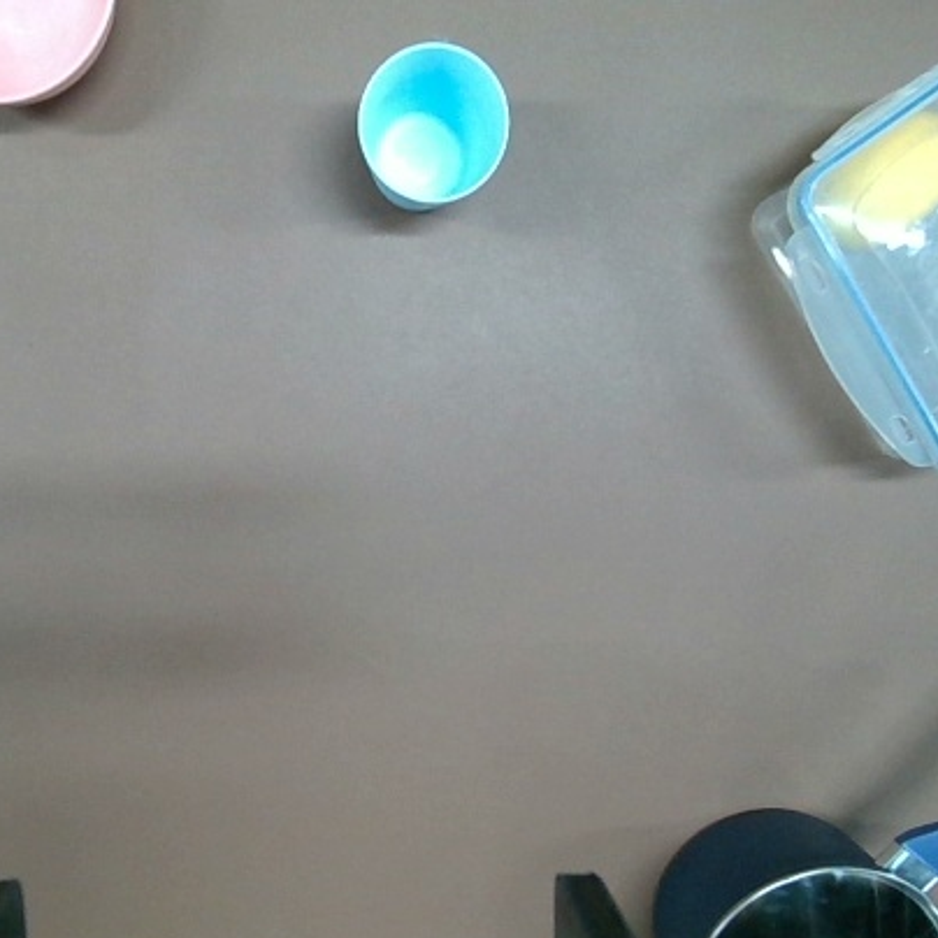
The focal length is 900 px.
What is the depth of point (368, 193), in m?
0.532
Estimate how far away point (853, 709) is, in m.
0.604
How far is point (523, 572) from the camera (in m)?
0.581
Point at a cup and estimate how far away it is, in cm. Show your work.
Location: (433, 105)
Edges: (397, 52), (468, 193)
Size in pixels = sqrt((468 - 397)**2 + (193 - 52)**2) = 158 px
True size ~ 8.2 cm
Depth = focal length * true size / size in pixels = 900 * 8.2 / 158 = 46.7 cm
